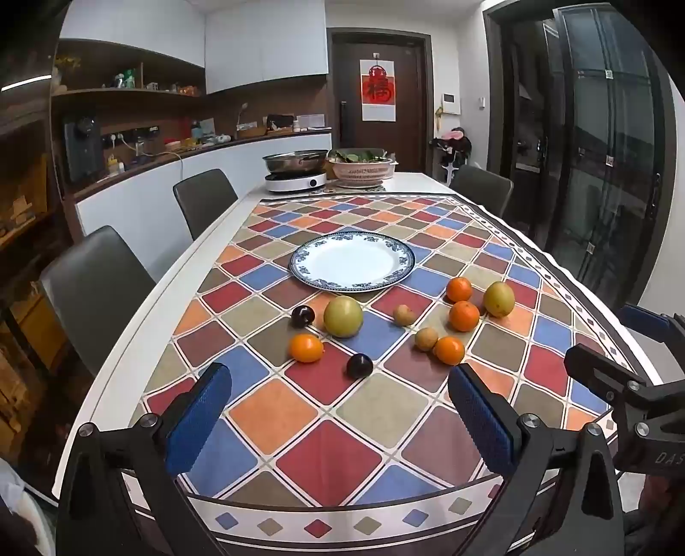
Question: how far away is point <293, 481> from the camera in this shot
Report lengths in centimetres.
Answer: Around 17.6 centimetres.

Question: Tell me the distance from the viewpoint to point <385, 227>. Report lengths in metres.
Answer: About 0.613 metres from the camera.

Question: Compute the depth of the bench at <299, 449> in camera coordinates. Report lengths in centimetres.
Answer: Its depth is about 20.3 centimetres.

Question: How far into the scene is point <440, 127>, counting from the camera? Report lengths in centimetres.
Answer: Approximately 203.6 centimetres.

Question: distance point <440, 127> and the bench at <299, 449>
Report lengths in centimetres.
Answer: Just about 269.8 centimetres.

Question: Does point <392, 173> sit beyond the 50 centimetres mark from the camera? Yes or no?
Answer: Yes

